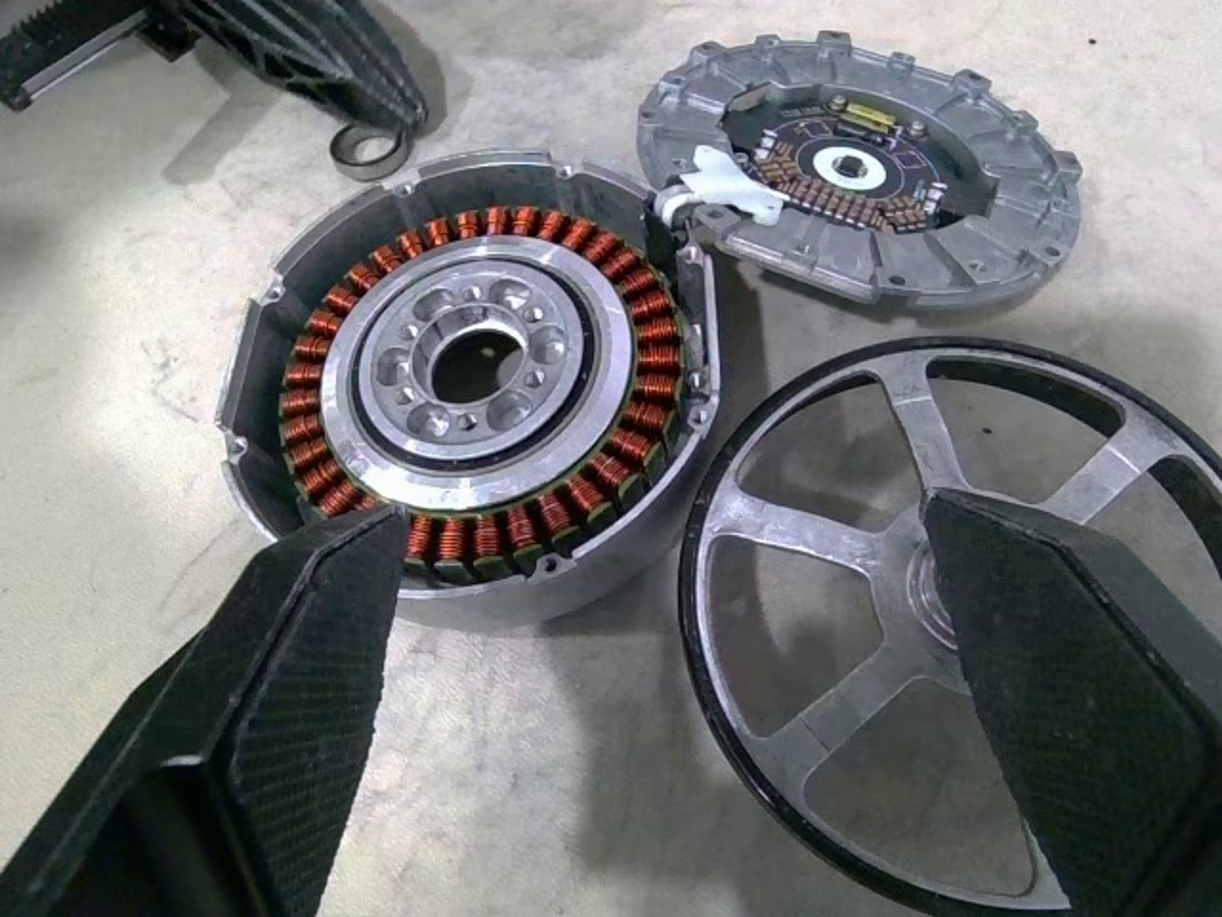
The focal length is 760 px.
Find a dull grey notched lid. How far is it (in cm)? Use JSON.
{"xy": [902, 190], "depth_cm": 15.4}
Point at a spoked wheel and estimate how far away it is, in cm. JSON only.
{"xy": [1148, 440], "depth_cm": 12.1}
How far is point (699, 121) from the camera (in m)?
0.155
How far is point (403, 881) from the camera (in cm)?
11.6
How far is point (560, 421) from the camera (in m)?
0.123
